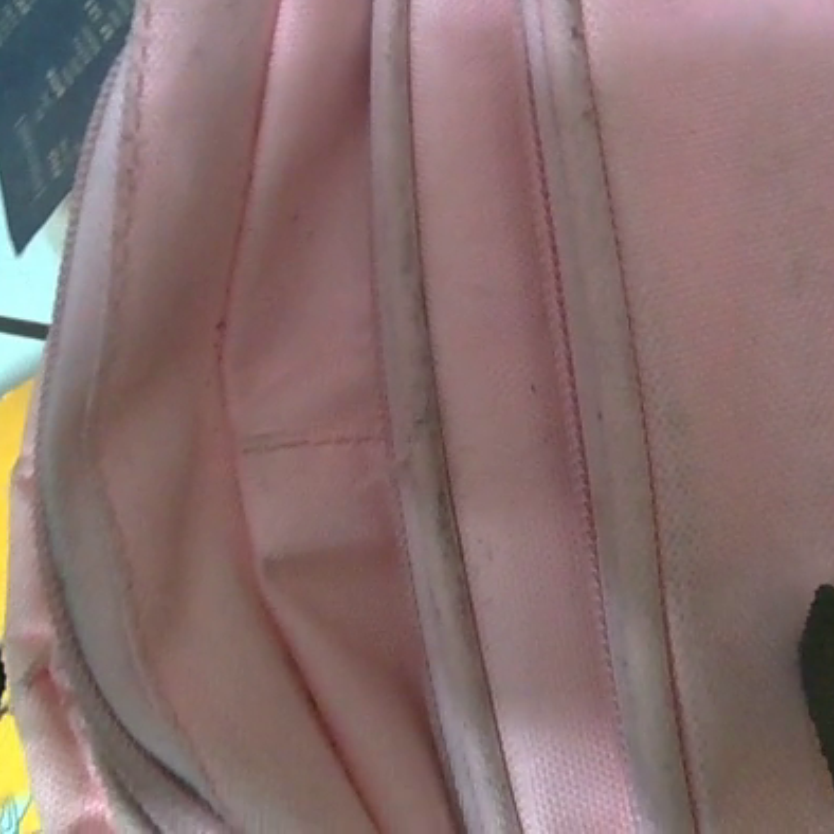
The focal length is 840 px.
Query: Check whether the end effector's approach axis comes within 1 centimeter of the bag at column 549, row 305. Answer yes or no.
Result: No.
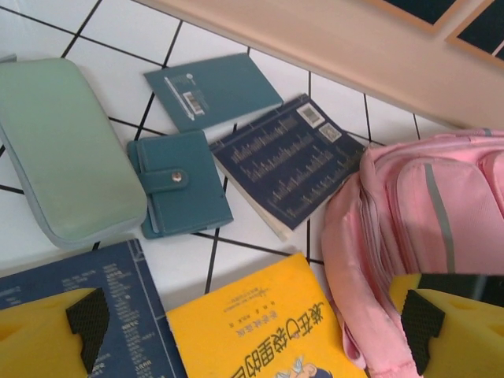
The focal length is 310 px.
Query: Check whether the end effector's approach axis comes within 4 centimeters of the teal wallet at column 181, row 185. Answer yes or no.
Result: No.
